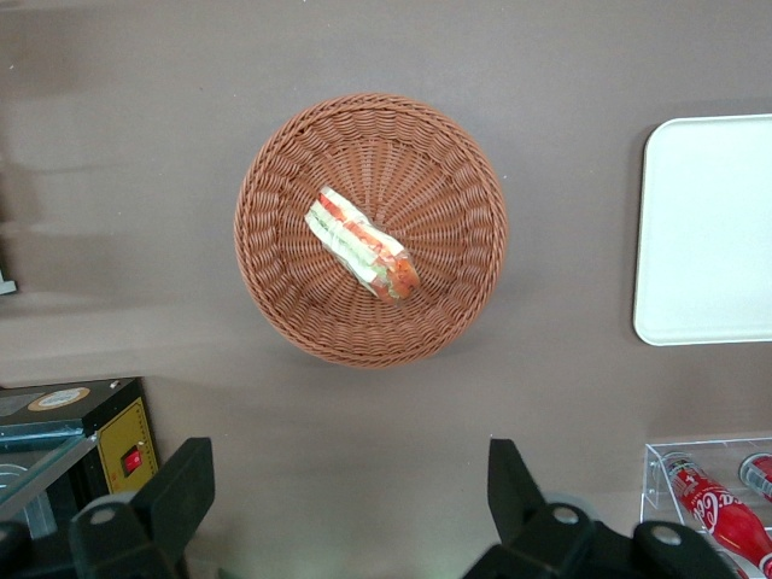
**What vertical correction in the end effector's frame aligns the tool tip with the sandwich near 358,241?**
The up/down offset of the sandwich near 358,241 from the tool axis, in the end effector's frame, is 5.5 centimeters up.

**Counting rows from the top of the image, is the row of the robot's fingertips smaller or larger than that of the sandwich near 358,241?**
The row number is larger for the robot's fingertips.

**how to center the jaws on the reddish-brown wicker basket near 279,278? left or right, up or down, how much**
About 11.3 centimeters to the left and 0.9 centimeters up.

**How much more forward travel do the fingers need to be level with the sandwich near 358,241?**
About 30.0 centimeters.

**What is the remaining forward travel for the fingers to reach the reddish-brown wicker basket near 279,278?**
Roughly 38.7 centimeters ahead of the tips.

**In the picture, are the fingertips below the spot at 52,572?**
No.

